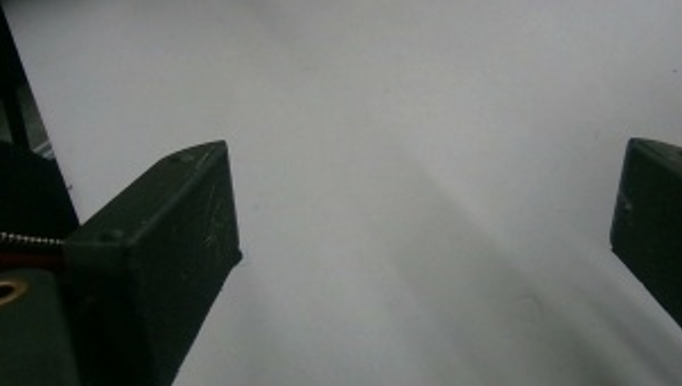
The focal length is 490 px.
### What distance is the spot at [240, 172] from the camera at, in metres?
Close to 0.182m.

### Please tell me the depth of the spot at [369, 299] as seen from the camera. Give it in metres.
Maybe 0.141m.

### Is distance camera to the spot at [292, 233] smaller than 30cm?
yes

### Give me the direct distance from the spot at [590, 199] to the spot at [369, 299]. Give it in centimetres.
Somewhere around 6.9cm.

